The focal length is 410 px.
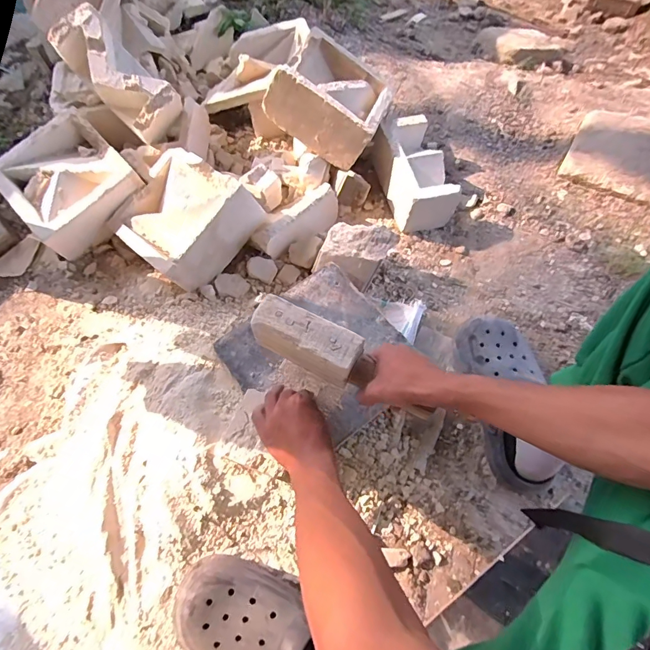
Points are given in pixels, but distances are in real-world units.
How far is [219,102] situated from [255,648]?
3.081ft

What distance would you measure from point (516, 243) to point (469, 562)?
1.854 feet

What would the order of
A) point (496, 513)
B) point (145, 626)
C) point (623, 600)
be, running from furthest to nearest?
point (496, 513) > point (145, 626) > point (623, 600)

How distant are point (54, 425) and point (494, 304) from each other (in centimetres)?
77.1

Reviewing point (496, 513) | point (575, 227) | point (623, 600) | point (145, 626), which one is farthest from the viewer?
point (575, 227)

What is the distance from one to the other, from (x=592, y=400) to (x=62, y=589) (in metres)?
0.654

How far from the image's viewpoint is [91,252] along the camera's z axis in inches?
30.67

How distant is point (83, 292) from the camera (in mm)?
747

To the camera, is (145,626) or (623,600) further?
(145,626)

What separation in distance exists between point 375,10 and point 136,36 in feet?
3.040

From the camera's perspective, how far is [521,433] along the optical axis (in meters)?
0.393

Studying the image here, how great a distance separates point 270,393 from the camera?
0.545m

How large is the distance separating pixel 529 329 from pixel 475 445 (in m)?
0.227

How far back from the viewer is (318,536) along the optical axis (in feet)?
1.017

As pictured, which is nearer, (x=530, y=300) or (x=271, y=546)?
(x=271, y=546)

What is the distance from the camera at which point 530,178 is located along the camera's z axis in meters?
0.851

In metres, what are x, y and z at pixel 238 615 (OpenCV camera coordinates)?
(-0.097, 0.326, 0.459)

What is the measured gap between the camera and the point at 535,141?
0.913m

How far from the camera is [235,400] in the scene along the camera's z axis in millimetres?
617

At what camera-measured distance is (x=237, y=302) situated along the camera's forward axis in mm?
723

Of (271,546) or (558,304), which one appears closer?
(271,546)

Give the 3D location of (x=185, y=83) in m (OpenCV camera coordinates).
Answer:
(-0.315, -0.545, 0.939)

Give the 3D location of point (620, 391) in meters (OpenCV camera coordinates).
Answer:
(0.247, 0.056, 0.344)
